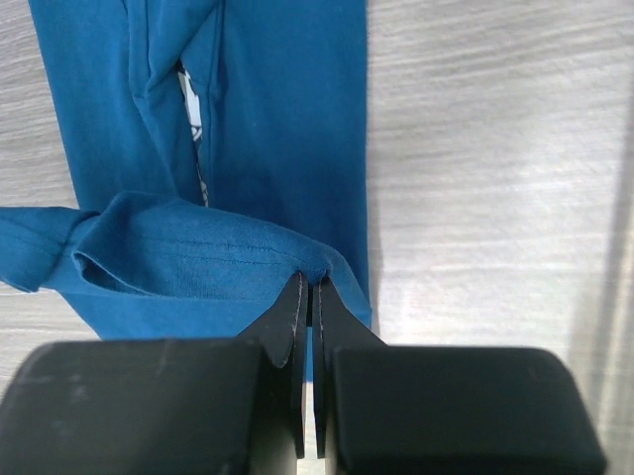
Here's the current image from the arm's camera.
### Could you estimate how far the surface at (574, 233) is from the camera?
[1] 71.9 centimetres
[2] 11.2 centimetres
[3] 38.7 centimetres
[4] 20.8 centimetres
4

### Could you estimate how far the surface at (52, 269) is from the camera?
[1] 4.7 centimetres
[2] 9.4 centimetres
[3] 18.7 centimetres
3

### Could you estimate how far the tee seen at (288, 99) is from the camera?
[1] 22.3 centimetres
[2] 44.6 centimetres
1

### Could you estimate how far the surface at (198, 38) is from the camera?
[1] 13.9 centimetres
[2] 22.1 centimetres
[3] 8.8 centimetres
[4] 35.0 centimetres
2

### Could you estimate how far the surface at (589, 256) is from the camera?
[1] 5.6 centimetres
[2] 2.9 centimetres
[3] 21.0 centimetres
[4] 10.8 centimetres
3

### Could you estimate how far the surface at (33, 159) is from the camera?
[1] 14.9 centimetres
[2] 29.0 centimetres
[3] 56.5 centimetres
2

